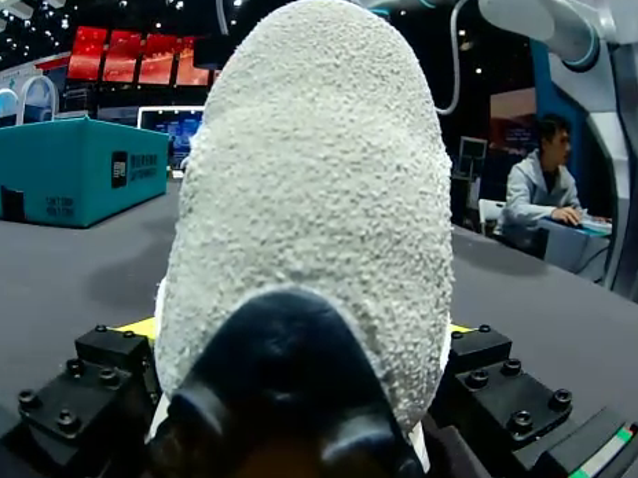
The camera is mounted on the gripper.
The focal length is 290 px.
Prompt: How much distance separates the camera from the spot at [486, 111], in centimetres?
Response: 373.0 cm.

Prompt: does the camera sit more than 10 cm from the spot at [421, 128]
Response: No.

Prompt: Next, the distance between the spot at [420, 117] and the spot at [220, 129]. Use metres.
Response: 0.048 m.

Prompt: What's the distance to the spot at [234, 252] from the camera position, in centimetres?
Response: 5.4 cm.

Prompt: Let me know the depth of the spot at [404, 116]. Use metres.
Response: 0.062 m.

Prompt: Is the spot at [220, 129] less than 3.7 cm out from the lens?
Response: No.

